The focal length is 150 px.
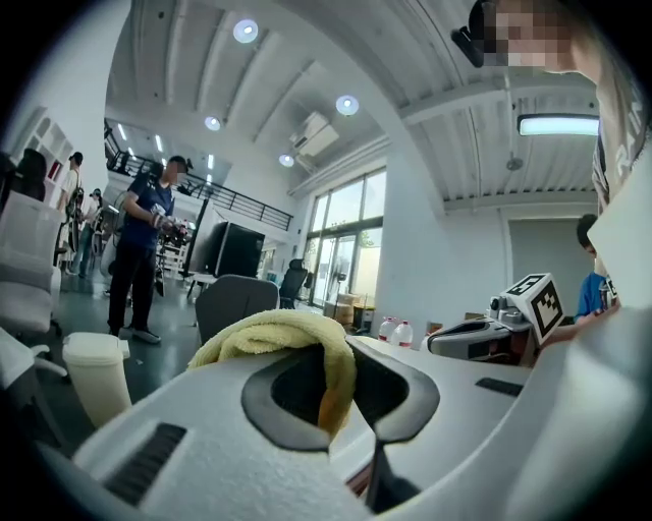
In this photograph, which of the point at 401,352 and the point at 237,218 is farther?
the point at 237,218

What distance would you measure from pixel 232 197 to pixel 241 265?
4.79 metres

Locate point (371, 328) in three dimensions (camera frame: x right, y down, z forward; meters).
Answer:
(0.804, 1.345, 2.862)

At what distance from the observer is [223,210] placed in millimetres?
4426

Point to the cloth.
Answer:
(269, 330)

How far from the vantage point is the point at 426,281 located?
2.44 m

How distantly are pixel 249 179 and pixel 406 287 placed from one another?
5.93 m

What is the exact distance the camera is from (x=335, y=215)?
4.98m

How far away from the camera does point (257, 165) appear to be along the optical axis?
484.4 cm

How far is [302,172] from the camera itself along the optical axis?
562.6cm

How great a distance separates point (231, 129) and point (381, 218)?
5.78m

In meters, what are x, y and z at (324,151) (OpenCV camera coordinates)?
(-0.210, -3.674, 4.523)

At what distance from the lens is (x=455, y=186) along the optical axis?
6.392 feet

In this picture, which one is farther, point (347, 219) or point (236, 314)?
point (347, 219)

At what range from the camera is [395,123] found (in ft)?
3.51

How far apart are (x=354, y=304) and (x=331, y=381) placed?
3276mm

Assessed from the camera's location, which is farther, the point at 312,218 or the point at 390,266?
the point at 312,218

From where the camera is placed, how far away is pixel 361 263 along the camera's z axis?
151.83 inches
